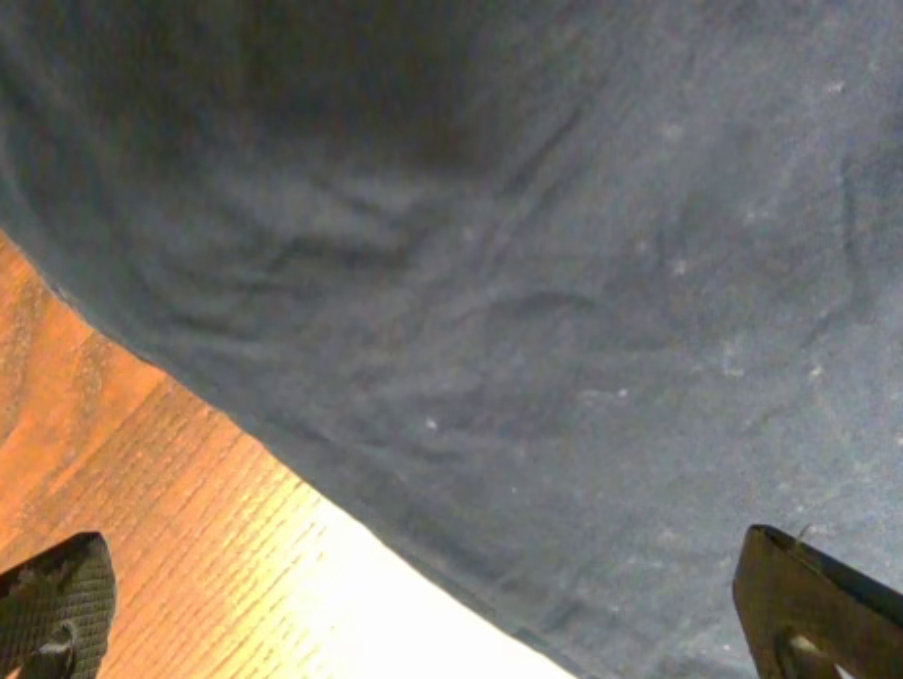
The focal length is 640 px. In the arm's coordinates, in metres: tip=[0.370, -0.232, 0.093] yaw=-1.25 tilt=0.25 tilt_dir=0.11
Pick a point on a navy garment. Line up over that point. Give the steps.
Navy garment: pixel (587, 261)
Spot straight below the gripper: (402, 407)
Error right in the picture ≈ 0.052 m
Error up in the picture ≈ 0.044 m
Picture right, in the arm's axes = (cos(yaw), sin(yaw)) = (cos(-1.25), sin(-1.25)) = (0.315, -0.949)
Picture up, in the arm's axes = (-sin(yaw), cos(yaw)) = (0.949, 0.315)
Move = error right × picture right + error up × picture up = 0.052 × (0.315, -0.949) + 0.044 × (0.949, 0.315) = (0.058, -0.035) m
Target = tip + move = (0.370, -0.232) + (0.058, -0.035) = (0.428, -0.267) m
Distance to move = √(0.058² + (-0.035)²) = 0.068 m
Lined up before moving (within 0.02 m)? 0.068 ≥ 0.02, so no
